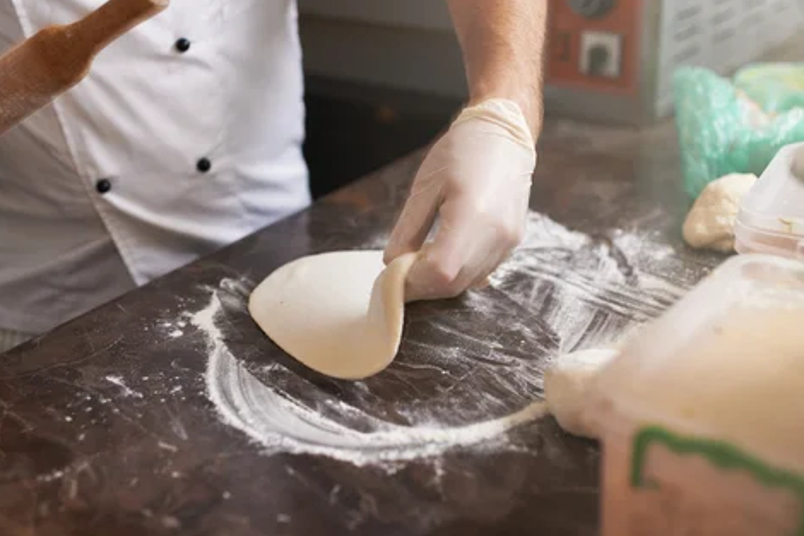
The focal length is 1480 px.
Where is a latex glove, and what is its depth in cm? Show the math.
Position in the image: (467, 202)
Edge pixels: (425, 298), (512, 101)
Span in the image = √((512 − 425)² + (298 − 101)²) = 215 px
Real span ≈ 19.3 cm
Distance from the camera = focal length × real span ÷ span in the image = 1480 × 19.3 ÷ 215 = 132.9 cm
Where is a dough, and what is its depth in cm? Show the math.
Position in the image: (336, 310)
Edge pixels: (250, 310), (402, 312)
Span in the image = √((402 − 250)² + (312 − 310)²) = 152 px
Real span ≈ 13.8 cm
Distance from the camera = focal length × real span ÷ span in the image = 1480 × 13.8 ÷ 152 = 134.4 cm
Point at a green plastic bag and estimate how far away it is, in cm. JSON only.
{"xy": [731, 127], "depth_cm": 155.2}
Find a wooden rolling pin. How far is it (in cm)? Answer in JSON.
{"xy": [9, 91], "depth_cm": 132.0}
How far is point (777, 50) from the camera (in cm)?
196.5
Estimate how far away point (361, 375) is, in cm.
124.7
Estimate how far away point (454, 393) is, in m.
1.234
